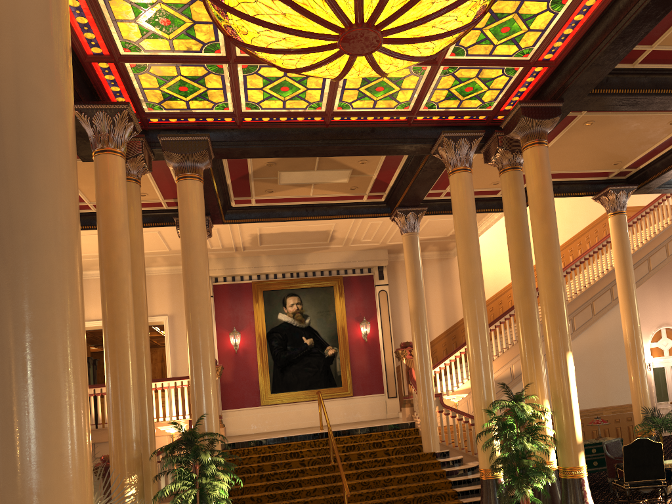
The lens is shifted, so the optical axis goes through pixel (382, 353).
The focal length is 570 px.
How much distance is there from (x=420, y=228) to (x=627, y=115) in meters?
6.13

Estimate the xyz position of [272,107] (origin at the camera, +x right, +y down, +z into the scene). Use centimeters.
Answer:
(-152, -335, 778)

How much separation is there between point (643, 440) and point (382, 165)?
20.7 feet

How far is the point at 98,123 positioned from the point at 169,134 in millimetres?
1036

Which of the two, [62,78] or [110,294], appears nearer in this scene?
[62,78]

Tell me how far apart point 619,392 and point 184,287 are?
1050 cm

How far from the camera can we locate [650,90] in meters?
7.97

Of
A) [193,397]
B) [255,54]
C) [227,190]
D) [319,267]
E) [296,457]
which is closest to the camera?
[255,54]

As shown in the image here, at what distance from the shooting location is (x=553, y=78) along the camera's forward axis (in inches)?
304

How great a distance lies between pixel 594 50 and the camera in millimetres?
6881

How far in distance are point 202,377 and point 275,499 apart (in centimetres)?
340

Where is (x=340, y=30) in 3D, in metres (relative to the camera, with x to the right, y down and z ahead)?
(-0.43, -3.07, 5.43)

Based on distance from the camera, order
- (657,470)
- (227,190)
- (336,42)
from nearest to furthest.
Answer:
(336,42) → (657,470) → (227,190)

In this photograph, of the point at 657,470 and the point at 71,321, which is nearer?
the point at 71,321

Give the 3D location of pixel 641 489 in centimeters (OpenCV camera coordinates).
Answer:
(397, 205, 862)

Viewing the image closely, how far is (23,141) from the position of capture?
83.4 inches

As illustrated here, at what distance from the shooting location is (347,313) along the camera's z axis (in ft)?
53.3

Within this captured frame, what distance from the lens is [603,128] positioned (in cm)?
960

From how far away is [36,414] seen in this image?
6.69 feet

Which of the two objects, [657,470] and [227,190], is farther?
[227,190]

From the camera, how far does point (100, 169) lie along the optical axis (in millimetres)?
6778

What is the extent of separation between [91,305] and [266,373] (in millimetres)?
4969

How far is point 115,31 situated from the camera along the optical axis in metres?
5.96
